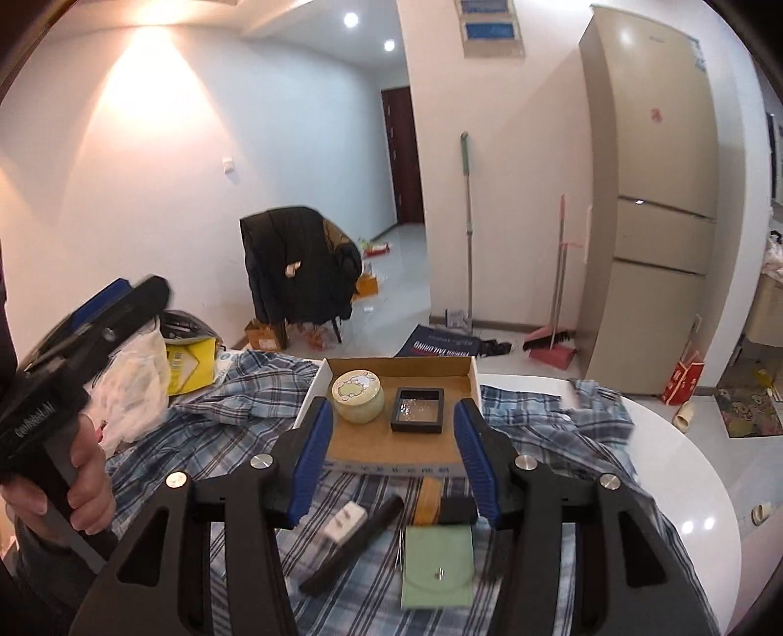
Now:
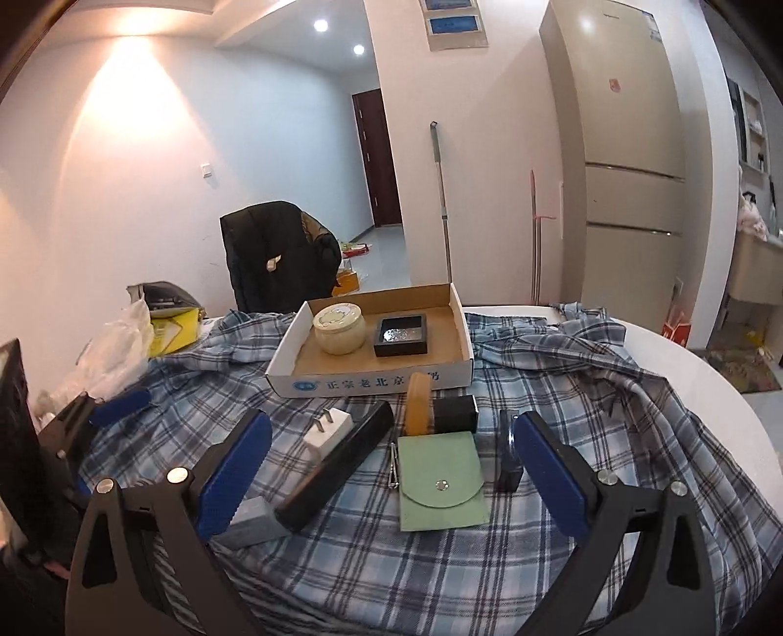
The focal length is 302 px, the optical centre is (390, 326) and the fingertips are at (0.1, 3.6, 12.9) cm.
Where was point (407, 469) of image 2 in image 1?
[411, 557]
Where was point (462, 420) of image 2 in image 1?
[463, 519]
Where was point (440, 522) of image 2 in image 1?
[433, 603]
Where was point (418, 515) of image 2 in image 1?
[416, 595]
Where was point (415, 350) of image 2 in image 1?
[430, 429]
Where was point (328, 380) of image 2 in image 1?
[345, 463]
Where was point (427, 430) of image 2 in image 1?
[432, 522]
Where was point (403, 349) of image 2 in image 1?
[419, 427]
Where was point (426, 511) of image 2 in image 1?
[422, 593]
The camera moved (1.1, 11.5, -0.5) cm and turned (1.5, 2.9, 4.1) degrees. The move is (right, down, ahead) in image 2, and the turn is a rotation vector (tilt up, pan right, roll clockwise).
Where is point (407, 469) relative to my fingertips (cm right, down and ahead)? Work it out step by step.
Same point in image 1: (411, 557)
Lens distortion: too large to triangulate
Depth by eye: about 23.6 cm
Right of the camera: about 1.5 cm
Down from the camera: about 12.2 cm
Offset = (right, down, depth) - fingertips = (1.5, 12.2, 23.6) - (0.1, 3.6, 12.9) = (1.4, 8.6, 10.7) cm
Between the fingers? no
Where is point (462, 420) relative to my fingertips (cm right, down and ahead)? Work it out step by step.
Same point in image 1: (463, 519)
Lens distortion: too large to triangulate
Depth by eye: about 26.4 cm
Right of the camera: about 6.7 cm
Down from the camera: about 8.7 cm
Offset = (right, down, depth) - fingertips = (6.7, 8.7, 26.4) - (0.1, 3.6, 12.9) = (6.6, 5.1, 13.5) cm
Between the fingers? no
